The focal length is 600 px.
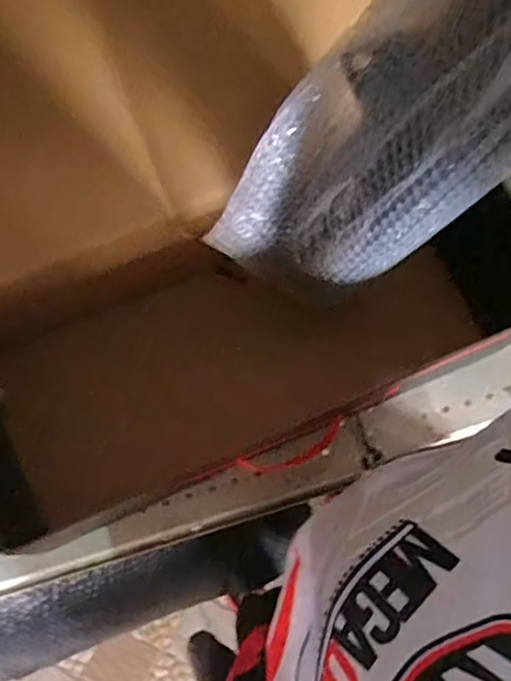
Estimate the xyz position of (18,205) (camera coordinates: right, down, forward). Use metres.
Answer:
(-0.216, -0.117, 0.540)

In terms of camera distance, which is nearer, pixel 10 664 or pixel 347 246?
pixel 347 246

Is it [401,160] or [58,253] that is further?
[58,253]

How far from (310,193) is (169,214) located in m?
0.13

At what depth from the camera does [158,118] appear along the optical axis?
54.2cm

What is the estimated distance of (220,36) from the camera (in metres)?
0.55

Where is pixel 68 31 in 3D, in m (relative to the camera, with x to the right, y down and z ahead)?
(-0.153, -0.243, 0.501)

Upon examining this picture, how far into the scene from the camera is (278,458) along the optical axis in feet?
2.07

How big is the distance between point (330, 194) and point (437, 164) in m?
0.10

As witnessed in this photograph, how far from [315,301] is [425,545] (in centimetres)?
46.3

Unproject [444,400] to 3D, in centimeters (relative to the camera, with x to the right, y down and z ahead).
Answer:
(20.2, 7.2, 66.5)

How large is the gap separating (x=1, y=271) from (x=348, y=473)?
400mm

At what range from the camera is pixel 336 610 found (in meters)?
0.23

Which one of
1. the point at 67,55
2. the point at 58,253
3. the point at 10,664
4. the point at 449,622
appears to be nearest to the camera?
the point at 449,622

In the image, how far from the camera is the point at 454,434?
658 millimetres

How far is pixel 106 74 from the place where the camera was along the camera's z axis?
20.43 inches

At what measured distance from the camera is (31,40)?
1.611ft

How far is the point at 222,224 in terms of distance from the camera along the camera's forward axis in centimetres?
54.0

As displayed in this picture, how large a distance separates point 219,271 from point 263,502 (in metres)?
0.26

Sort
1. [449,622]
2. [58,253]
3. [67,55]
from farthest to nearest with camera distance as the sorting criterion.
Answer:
[58,253], [67,55], [449,622]

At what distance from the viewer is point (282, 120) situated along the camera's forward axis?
45.5cm

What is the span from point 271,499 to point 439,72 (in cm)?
42.0

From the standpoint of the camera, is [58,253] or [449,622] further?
[58,253]
